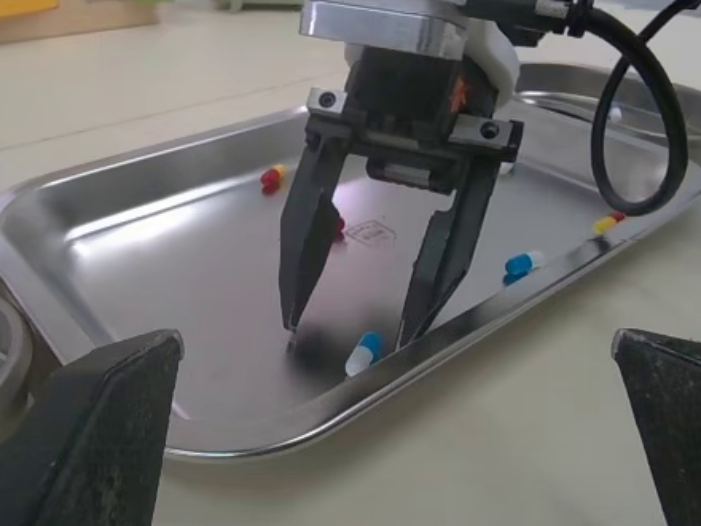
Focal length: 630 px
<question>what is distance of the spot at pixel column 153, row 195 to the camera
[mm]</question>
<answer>326</answer>
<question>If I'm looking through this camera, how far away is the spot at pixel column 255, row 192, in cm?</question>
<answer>33.8</answer>
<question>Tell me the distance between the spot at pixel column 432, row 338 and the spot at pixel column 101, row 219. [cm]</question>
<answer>18.7</answer>
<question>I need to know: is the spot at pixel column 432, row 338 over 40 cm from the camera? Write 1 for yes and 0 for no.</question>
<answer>0</answer>
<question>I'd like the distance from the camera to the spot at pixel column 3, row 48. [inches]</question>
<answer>23.4</answer>
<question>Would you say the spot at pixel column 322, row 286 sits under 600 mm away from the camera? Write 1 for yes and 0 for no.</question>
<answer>1</answer>
